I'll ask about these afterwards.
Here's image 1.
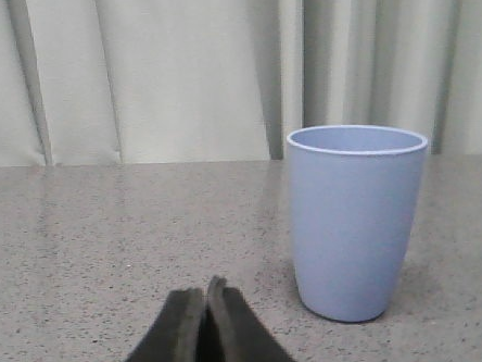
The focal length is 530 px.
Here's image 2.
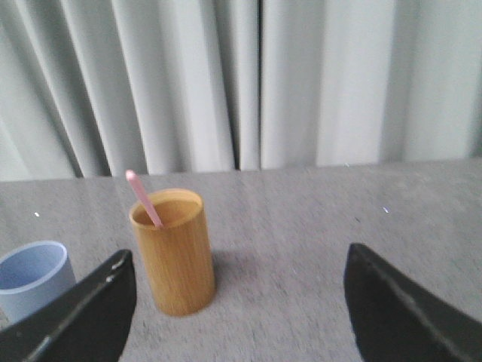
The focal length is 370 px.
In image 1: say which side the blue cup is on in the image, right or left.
Right
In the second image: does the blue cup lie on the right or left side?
Left
